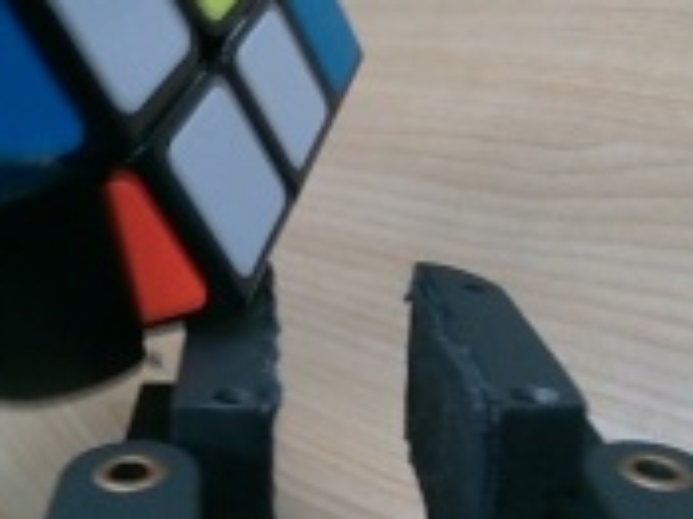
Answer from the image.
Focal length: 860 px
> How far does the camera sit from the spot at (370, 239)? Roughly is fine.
That's 26 cm.
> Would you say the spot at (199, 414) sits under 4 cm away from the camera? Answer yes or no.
no
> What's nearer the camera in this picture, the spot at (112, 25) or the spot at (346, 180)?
The spot at (112, 25) is closer.
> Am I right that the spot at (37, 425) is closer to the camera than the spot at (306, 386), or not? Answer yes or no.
no
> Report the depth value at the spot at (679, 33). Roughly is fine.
Maybe 25 cm.
